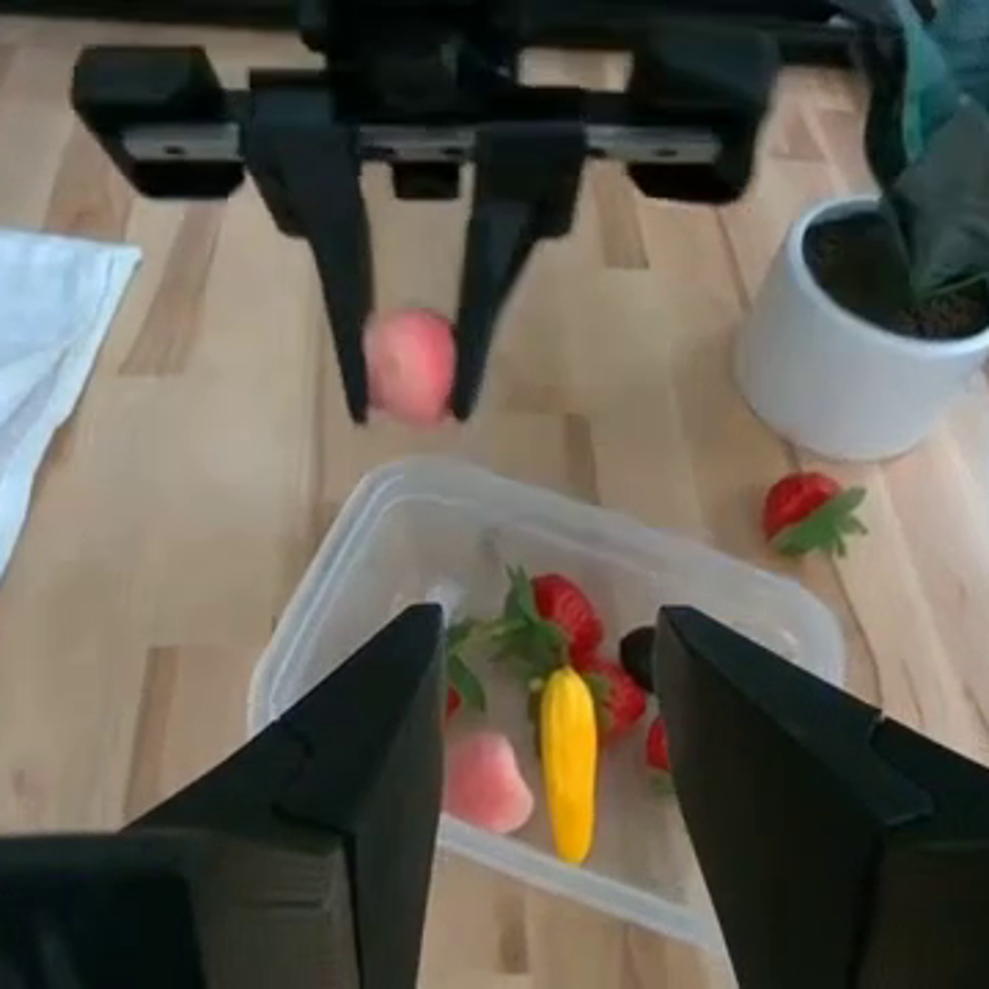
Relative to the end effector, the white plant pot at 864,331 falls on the right.
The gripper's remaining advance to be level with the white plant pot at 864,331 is 0.259 m.
